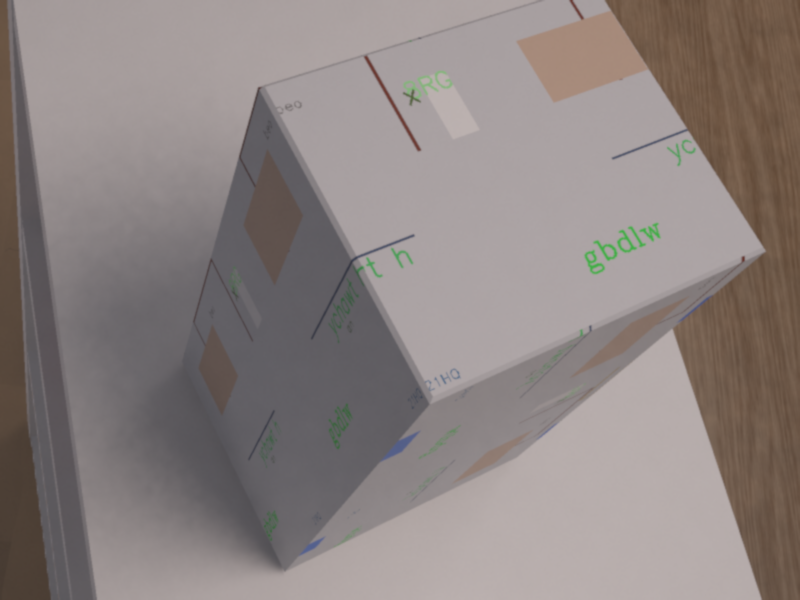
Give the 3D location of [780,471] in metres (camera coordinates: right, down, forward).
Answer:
(0.626, 0.282, 1.994)

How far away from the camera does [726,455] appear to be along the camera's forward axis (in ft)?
6.50

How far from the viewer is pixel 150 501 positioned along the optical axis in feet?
1.03

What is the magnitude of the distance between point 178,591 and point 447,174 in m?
0.15

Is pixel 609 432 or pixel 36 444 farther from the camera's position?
pixel 36 444

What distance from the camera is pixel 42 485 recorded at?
0.75m

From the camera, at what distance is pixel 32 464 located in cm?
76.7

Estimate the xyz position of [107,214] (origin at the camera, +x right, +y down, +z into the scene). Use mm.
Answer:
(-83, -24, 343)

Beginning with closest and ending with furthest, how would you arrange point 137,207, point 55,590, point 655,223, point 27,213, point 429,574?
point 655,223, point 429,574, point 137,207, point 27,213, point 55,590

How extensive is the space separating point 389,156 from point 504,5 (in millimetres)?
217

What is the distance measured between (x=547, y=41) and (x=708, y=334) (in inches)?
74.97

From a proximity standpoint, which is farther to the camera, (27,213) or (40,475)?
(40,475)

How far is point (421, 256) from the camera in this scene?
0.20 m

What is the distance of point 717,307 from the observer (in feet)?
6.87

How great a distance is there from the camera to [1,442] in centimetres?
76.8

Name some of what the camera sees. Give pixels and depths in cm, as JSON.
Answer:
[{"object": "box", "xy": [445, 262], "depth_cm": 20.6}]

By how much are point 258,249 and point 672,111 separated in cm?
8.5

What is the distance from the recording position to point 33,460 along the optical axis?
76.8 cm
